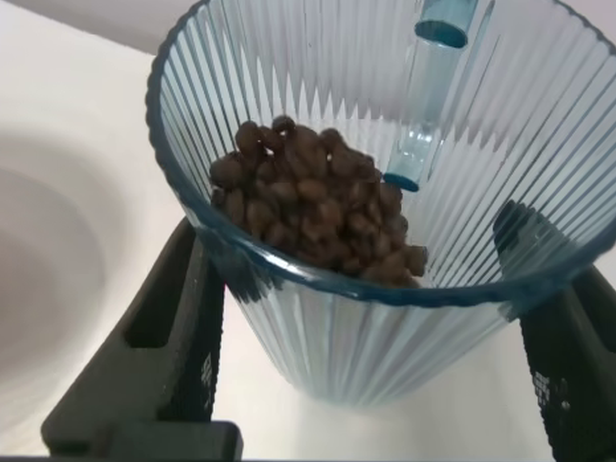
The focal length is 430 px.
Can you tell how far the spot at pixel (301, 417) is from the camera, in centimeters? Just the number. 22.0
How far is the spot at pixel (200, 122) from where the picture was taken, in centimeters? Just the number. 9.8
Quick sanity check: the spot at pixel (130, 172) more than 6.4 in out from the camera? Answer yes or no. Yes.
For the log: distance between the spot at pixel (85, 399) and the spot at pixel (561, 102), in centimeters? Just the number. 11.9
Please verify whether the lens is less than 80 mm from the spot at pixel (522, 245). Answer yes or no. No.
